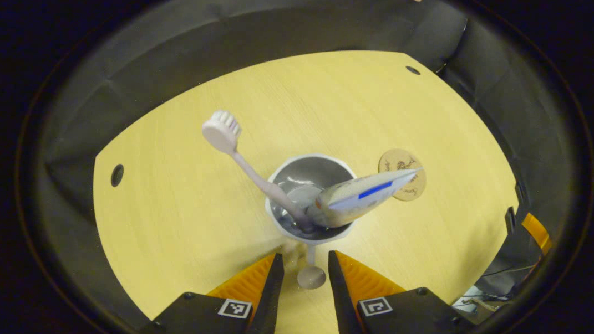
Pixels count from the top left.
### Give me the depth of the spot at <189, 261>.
roughly 7.8 inches

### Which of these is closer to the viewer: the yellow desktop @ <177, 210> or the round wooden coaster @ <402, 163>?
the yellow desktop

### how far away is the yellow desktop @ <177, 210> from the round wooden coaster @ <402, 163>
roughly 15.6 inches

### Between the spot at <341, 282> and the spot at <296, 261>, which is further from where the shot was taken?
the spot at <296, 261>

